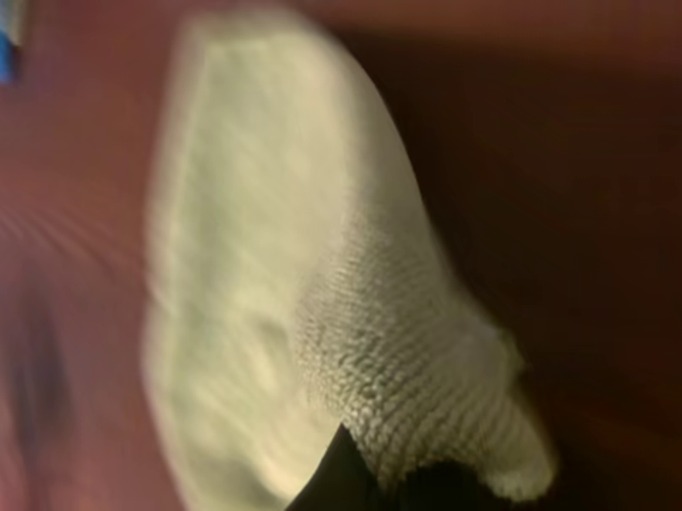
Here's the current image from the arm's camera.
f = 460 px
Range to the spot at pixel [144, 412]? The spot at pixel [144, 412] appears at a camera distance of 13.0 inches.
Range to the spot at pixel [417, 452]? The spot at pixel [417, 452] appears at a camera distance of 2.6 inches.
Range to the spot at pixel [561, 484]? The spot at pixel [561, 484] appears at a camera distance of 6.0 inches.
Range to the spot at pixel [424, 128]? The spot at pixel [424, 128] appears at a camera distance of 7.3 inches.
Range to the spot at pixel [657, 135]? The spot at pixel [657, 135] appears at a camera distance of 5.2 inches.
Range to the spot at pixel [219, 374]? The spot at pixel [219, 374] appears at a camera distance of 10.6 inches.
